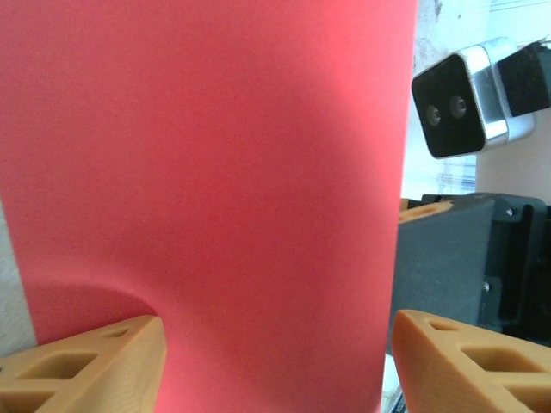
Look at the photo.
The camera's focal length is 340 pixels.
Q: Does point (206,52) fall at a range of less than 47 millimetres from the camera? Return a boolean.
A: false
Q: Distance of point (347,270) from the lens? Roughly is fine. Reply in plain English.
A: It's roughly 93 millimetres from the lens.
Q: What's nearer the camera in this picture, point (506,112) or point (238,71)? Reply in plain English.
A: Point (238,71) is nearer.
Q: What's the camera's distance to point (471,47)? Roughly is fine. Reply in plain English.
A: About 131 millimetres from the camera.
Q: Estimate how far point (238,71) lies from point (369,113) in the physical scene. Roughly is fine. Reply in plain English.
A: roughly 35 millimetres
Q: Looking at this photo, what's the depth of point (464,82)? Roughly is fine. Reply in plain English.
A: The depth is 136 millimetres.
